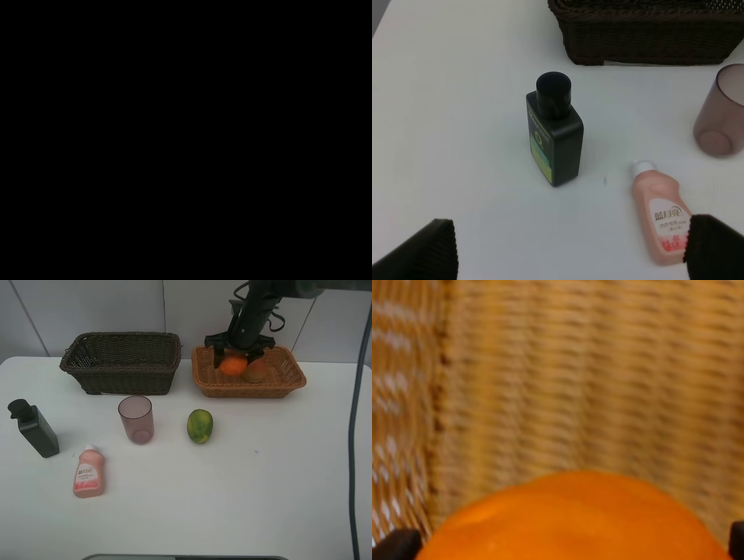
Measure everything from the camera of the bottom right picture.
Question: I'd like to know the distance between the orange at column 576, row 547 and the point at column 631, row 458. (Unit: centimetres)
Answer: 11.0 centimetres

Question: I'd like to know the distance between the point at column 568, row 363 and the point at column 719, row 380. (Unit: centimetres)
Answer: 5.4 centimetres

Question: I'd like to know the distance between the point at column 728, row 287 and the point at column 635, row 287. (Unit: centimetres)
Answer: 3.2 centimetres

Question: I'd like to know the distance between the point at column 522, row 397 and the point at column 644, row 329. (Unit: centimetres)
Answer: 5.1 centimetres

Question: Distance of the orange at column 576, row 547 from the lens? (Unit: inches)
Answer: 3.3 inches

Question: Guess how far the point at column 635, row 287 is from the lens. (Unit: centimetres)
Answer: 18.6 centimetres

